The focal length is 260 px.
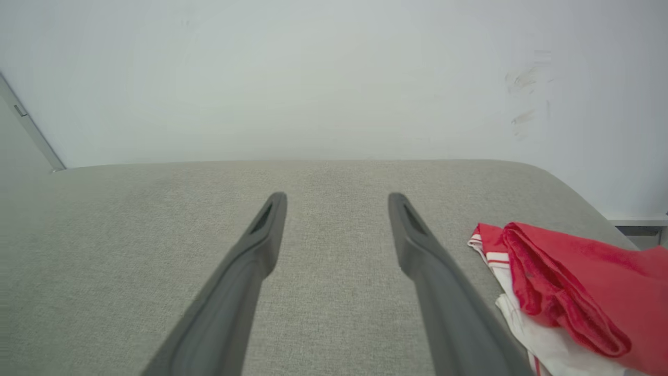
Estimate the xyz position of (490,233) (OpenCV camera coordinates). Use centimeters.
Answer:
(18.0, 5.6, 29.0)

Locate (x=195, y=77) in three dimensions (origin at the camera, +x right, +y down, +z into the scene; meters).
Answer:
(-0.342, -0.271, 0.636)

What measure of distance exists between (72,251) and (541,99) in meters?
0.895

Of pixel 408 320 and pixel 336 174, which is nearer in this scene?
pixel 408 320

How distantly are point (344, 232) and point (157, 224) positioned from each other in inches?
10.39

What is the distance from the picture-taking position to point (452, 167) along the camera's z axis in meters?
0.454

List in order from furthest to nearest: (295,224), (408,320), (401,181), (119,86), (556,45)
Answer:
(119,86)
(556,45)
(401,181)
(295,224)
(408,320)

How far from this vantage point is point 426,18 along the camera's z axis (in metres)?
0.517

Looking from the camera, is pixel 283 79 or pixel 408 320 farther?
pixel 283 79

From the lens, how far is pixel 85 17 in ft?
1.933

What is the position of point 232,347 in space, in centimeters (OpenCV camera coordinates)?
(-2.3, 3.7, 5.8)

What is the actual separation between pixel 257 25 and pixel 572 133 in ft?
2.550

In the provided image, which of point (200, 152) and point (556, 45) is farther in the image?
point (200, 152)

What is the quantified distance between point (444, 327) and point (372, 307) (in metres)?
0.195

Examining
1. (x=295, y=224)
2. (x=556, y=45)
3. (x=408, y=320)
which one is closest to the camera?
(x=408, y=320)

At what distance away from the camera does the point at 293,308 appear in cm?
24.1

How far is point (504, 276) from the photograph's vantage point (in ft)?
0.813

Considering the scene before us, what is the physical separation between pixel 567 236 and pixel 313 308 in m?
0.276

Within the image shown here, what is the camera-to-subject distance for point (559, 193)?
1.270ft

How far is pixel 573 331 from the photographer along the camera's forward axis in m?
0.184

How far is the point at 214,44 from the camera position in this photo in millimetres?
591

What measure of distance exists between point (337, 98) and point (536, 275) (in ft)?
1.715

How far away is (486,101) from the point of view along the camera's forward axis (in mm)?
585
